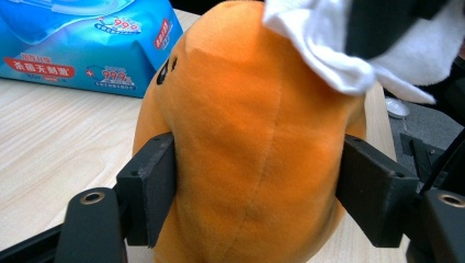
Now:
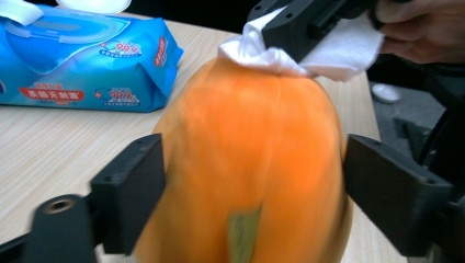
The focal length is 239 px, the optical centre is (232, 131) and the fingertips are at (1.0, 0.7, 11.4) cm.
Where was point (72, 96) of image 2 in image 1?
[62, 73]
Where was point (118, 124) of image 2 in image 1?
[109, 107]
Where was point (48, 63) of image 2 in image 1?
[37, 32]
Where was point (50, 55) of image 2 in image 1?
[41, 24]
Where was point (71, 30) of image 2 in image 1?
[68, 1]
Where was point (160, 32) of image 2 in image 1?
[165, 13]
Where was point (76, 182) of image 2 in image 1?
[52, 165]
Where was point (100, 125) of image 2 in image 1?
[89, 106]
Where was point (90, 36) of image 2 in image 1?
[87, 9]
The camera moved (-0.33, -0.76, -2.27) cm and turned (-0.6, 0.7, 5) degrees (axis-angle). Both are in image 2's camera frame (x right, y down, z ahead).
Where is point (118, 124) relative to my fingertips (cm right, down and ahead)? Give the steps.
In image 1: (109, 107)
Lens distortion: small
Corrected for the turn = (109, 107) rotated by (0.6, -0.7, -5) degrees = (103, 115)
Shift in x = 103 - 118 = -15 px
Pixels from centre = 103 - 232 = -129 px
Depth = (focal length × move right - pixels from centre × move ahead) / shift = (239 × (-0.33) - (-129) × (-2.27)) / (-15) = (-78.87 - 292.83) / (-15) = -371.7 / (-15) = 24.8 cm
Right of the camera = (x - centre x) × depth / focal length = (118 - 232) × 24.8 / 239 = -11.8 cm
Down from the camera = (y - centre y) × depth / focal length = (124 - 131) × 24.8 / 239 = -0.7 cm
From the fingertips = (right, down, depth) - fingertips = (-11.8, -0.7, 24.8) - (1.0, 0.7, 11.4) = (-12.8, -1.4, 13.4) cm
Between the fingers? no
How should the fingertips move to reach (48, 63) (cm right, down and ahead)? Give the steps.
In image 1: (37, 32)
Lens distortion: small
Corrected for the turn = (37, 32) rotated by (0.6, -0.7, -5) degrees = (23, 46)
Shift in x = 23 - 48 = -25 px
Pixels from centre = 23 - 232 = -209 px
Depth = (focal length × move right - pixels from centre × move ahead) / shift = (239 × (-0.33) - (-209) × (-2.27)) / (-25) = (-78.87 - 474.43) / (-25) = -553.3 / (-25) = 22.1 cm
Right of the camera ≈ -17.2 cm
Down from the camera ≈ -6.4 cm
From the fingertips = (right, down, depth) - fingertips = (-17.2, -6.4, 22.1) - (1.0, 0.7, 11.4) = (-18.2, -7.1, 10.7) cm
Between the fingers? no
